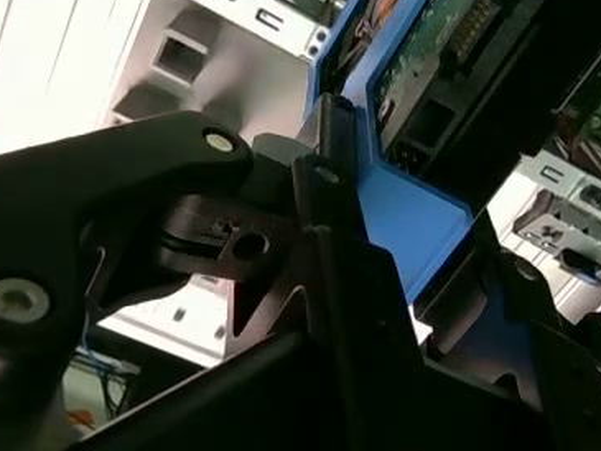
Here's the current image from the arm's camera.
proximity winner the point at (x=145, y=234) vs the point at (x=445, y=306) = the point at (x=145, y=234)
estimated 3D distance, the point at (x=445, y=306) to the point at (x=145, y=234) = 0.063m
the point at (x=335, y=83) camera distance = 0.205m
